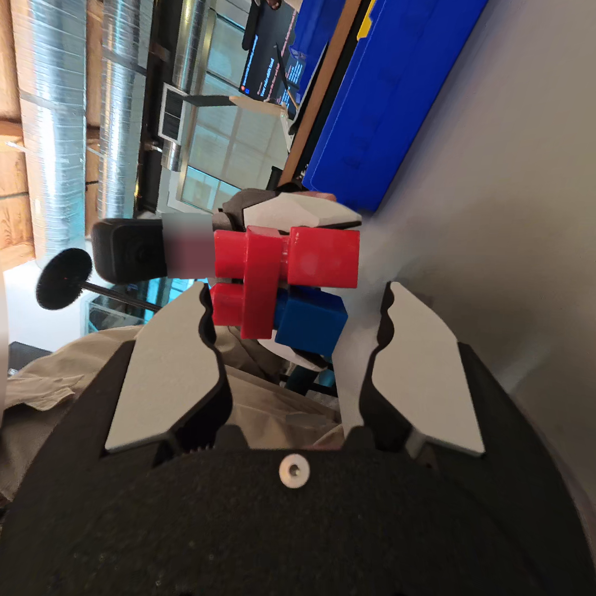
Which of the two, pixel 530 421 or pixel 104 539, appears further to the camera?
pixel 530 421

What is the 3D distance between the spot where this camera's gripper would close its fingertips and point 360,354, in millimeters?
144

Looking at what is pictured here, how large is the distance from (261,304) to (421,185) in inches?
8.87

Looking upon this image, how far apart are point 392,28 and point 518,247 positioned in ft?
0.94

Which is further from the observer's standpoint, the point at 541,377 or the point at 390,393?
the point at 541,377

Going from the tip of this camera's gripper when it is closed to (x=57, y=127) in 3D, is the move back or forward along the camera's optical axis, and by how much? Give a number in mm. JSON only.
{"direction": "forward", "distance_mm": 2067}

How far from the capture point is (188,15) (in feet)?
10.89

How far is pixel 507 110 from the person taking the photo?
0.601 ft

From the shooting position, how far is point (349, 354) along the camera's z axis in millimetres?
275

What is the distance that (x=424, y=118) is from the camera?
0.31 m

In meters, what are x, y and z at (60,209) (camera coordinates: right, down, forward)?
(-2.445, -0.911, 2.570)

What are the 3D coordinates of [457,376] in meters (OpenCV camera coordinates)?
(0.047, 0.023, 0.074)

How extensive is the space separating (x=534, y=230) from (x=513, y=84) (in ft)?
0.46

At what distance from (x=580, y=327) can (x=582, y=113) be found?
0.386 ft

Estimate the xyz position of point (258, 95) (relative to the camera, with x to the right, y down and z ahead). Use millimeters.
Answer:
(-532, -2746, 3391)

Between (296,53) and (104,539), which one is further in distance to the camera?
(296,53)

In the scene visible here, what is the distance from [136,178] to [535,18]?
4225 millimetres

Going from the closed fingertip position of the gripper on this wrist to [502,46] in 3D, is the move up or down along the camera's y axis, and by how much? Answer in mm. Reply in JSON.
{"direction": "up", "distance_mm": 208}

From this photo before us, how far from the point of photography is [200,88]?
13.836ft

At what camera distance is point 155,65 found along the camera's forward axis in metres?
3.60

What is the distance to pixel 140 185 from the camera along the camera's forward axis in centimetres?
448.3

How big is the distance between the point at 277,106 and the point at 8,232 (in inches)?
141.88

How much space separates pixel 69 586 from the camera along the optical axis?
0.120 feet

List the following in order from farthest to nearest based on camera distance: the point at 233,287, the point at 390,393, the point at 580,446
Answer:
1. the point at 233,287
2. the point at 580,446
3. the point at 390,393

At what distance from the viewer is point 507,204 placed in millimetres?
154

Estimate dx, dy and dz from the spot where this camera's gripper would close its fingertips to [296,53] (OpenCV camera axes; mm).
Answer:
(-4, -710, 591)

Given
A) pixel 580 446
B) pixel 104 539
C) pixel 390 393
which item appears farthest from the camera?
pixel 580 446
